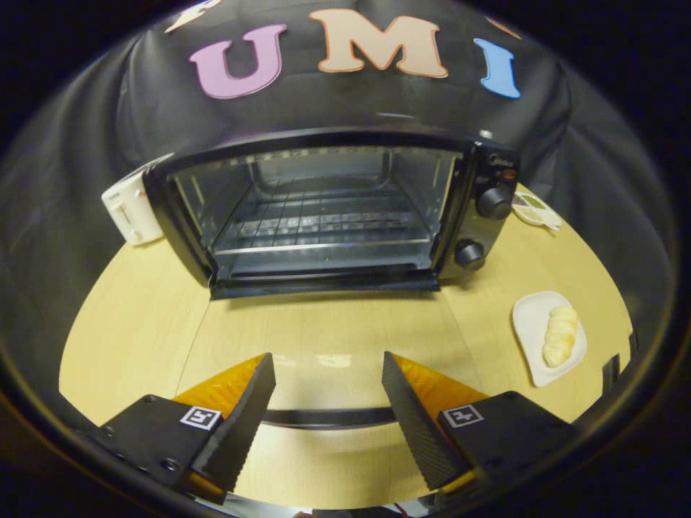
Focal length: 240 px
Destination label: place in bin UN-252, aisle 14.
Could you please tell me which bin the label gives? Bin UN-252.
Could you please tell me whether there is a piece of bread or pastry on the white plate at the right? Yes, a pale, ridged piece that looks like bread or pastry is on the white plate.
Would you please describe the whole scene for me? A black toaster oven stands on a light wooden table in front of dark fabric with colourful letters on it. A white appliance or container is to its left, and a white plate holding a pale, ridged pastry-like item is to the right. Two gripper jaws with black and orange parts reach in from the bottom of the view.
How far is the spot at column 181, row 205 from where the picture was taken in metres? From the lens, the spot at column 181, row 205 is about 0.172 m away.
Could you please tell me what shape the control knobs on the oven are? The control knobs are round.
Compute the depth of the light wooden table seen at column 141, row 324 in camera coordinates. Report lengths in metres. Looking through the camera, the light wooden table seen at column 141, row 324 is about 0.234 m away.
